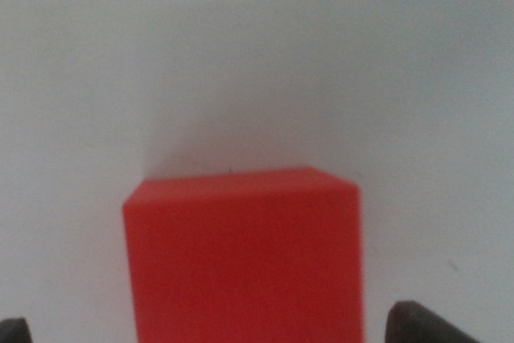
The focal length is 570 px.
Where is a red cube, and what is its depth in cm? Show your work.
Pixel: (242, 239)
Opposite edges: (132, 297), (360, 280)
Apparent size = sqrt((360 - 132)**2 + (297 - 280)**2) = 229 px
Actual size ~ 5.3 cm
Depth = focal length * actual size / apparent size = 570 * 5.3 / 229 = 13.2 cm
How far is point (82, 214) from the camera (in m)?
0.167
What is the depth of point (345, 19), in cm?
15.8
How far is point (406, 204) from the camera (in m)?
0.168
